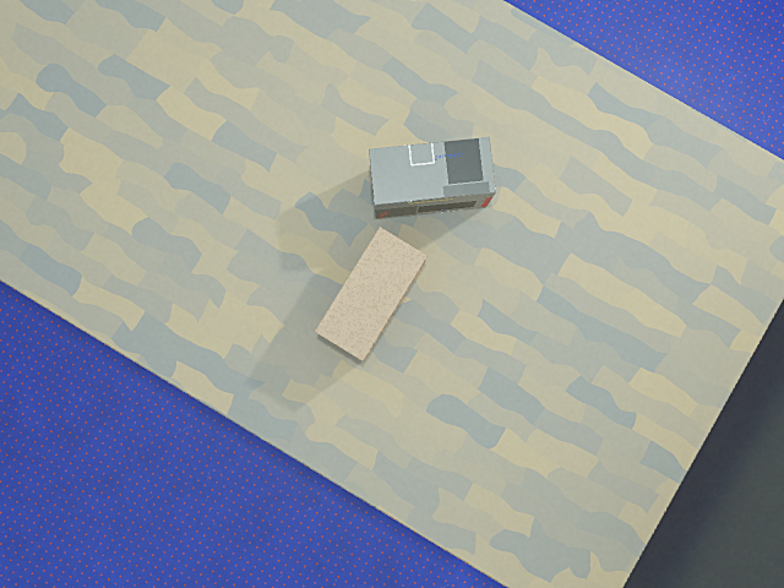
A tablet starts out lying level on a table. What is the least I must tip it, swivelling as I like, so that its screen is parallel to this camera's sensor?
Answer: 4 deg
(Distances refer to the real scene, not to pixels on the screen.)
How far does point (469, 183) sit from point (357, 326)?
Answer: 0.21 m
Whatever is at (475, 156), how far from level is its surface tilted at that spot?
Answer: 0 deg
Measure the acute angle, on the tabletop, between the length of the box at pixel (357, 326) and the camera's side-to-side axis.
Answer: 58 deg
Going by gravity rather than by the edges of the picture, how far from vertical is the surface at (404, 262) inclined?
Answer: 90 deg
